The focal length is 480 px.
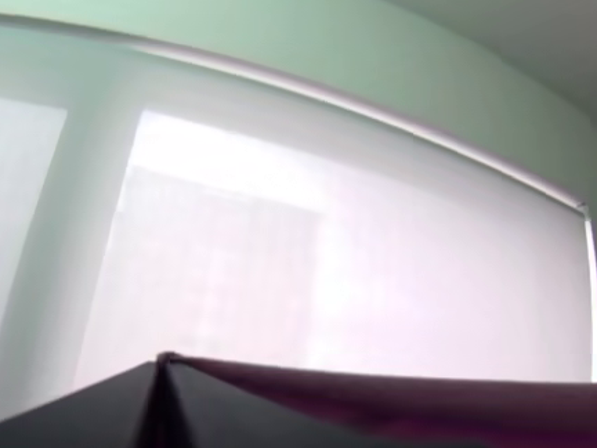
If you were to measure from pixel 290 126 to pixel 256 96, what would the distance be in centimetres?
9.4

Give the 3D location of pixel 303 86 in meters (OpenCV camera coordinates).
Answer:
(0.020, -0.290, 0.990)

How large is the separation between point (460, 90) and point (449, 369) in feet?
2.364

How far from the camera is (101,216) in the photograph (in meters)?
0.744

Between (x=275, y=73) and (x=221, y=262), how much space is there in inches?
16.75

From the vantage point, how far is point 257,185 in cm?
87.5

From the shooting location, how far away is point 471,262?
39.96 inches

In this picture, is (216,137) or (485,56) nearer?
(216,137)

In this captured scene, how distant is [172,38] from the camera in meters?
0.909

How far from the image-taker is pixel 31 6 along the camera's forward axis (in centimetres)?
83.9

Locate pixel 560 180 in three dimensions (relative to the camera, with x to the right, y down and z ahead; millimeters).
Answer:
(799, -134, 1271)

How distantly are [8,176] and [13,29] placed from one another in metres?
0.361

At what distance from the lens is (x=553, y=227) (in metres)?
1.187

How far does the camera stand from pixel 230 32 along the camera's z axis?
989 millimetres

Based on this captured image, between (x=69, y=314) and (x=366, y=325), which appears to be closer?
(x=69, y=314)

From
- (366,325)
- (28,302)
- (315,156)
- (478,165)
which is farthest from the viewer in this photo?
(478,165)

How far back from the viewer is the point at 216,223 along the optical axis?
0.819 metres

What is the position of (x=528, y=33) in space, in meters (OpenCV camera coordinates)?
(0.751, -0.571, 1.275)

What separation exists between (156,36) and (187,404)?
961mm

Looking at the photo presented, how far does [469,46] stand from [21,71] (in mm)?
1219

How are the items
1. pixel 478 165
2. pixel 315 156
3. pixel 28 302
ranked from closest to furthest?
pixel 28 302
pixel 315 156
pixel 478 165

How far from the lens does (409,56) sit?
1184 mm

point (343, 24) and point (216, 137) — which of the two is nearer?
point (216, 137)
